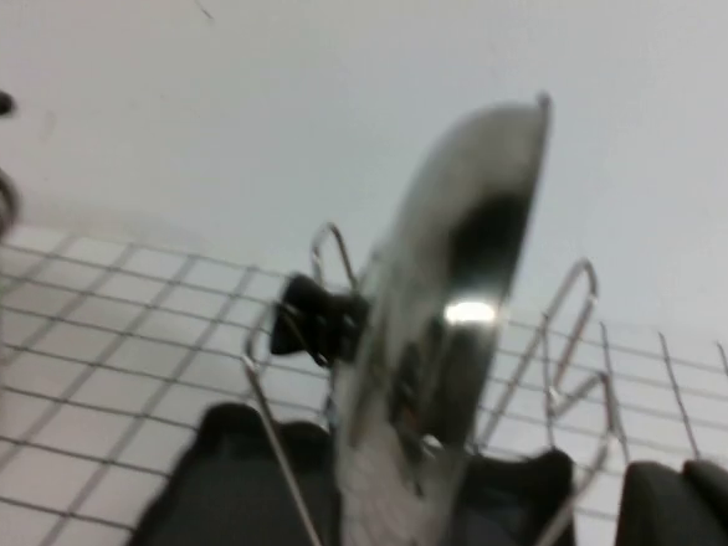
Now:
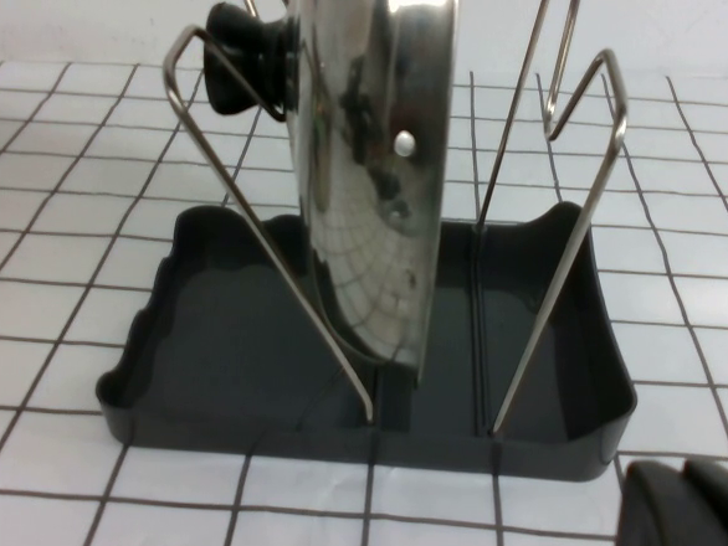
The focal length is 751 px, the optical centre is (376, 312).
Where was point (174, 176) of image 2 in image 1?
[207, 365]
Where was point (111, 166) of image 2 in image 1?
[151, 347]
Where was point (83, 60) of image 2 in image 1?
[146, 244]
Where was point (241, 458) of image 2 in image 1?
out of view
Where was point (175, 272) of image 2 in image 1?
[192, 462]
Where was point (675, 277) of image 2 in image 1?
hidden
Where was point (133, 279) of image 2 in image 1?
[150, 462]
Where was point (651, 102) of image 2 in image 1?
[642, 355]
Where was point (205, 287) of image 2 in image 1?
[214, 478]
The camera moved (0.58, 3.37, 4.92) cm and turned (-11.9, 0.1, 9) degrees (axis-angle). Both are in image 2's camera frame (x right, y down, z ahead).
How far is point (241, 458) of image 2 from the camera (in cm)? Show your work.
Match in image 1: out of view, so can't triangulate
Depth by eye ≈ 35.1 cm
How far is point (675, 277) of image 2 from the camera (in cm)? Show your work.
Match in image 1: hidden, so can't triangulate
Depth by eye ≈ 46.9 cm
